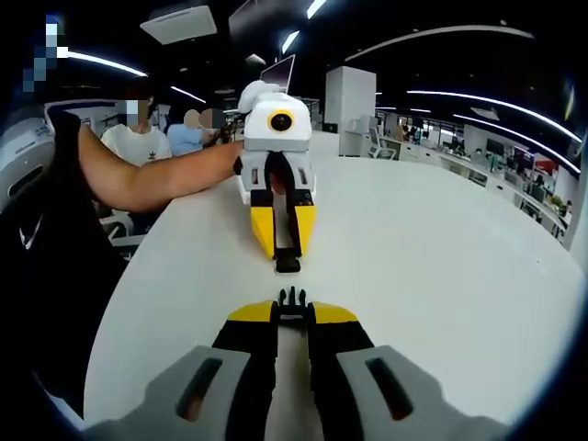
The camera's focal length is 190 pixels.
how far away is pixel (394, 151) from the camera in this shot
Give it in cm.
277.9 cm, roughly.
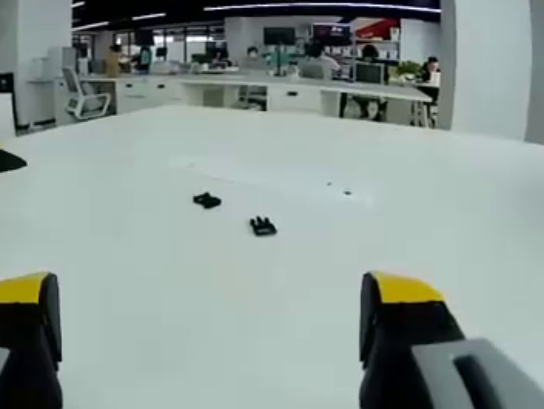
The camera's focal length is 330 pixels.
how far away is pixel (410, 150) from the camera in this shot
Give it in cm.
67.9 cm, roughly.
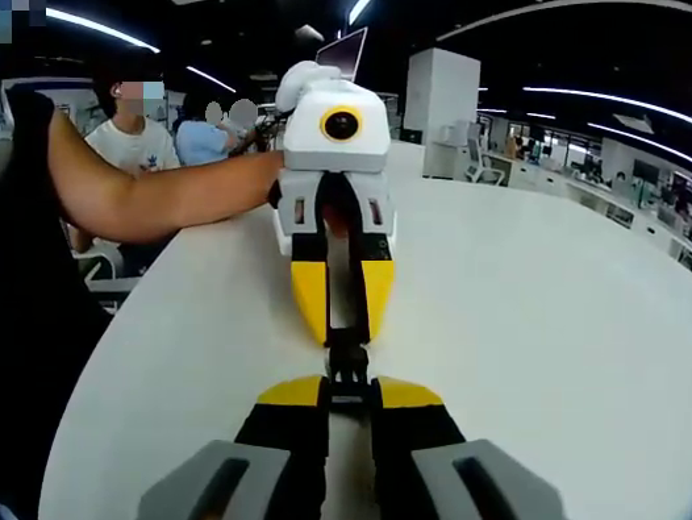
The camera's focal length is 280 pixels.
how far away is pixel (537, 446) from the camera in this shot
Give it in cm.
9.0 cm, roughly.
